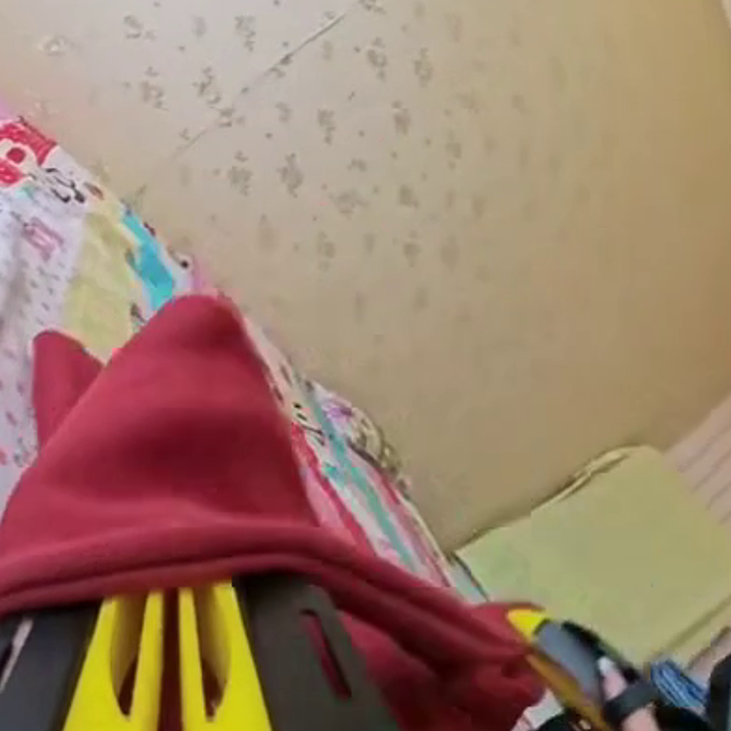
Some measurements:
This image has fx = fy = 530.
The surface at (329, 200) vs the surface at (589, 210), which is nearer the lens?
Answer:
the surface at (329, 200)
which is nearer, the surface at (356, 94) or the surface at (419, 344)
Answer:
the surface at (356, 94)
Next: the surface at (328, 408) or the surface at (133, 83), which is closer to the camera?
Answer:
the surface at (133, 83)
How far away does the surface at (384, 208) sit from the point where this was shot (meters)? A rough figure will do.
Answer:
approx. 1.7 m
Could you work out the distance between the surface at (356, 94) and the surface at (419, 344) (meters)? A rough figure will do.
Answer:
approx. 0.8 m
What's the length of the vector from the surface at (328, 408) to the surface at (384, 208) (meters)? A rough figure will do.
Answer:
approx. 0.6 m
